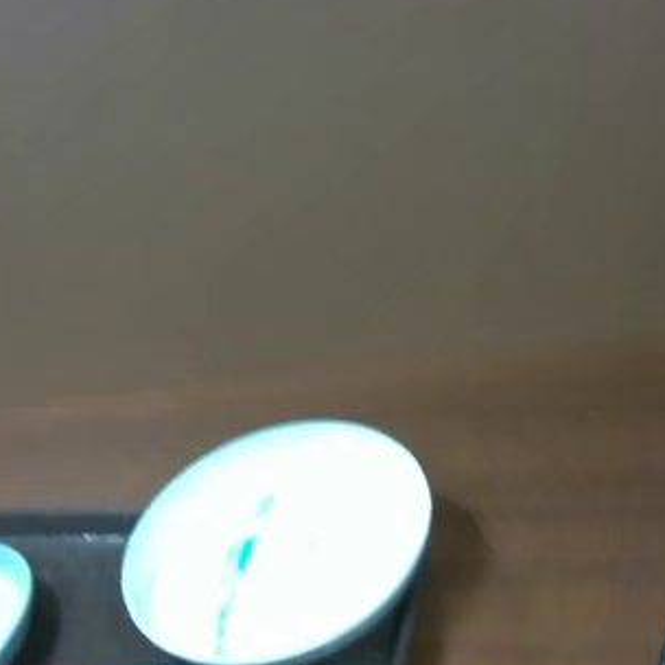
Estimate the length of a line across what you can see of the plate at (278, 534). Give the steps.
Real size: about 17.8 cm
Opposite edges: (126, 598), (429, 497)
Size in pixels = sqrt((429 - 126)^2 + (598 - 497)^2) = 319 px
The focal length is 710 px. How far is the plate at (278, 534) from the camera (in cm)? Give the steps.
Distance = focal length * real size / size in pixels = 710 * 17.8 / 319 = 39.6 cm
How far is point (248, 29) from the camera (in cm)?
53.6
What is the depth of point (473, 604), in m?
0.362
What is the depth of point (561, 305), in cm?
58.2
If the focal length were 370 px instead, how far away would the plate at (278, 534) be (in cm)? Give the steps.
Distance = focal length * real size / size in pixels = 370 * 17.8 / 319 = 20.6 cm
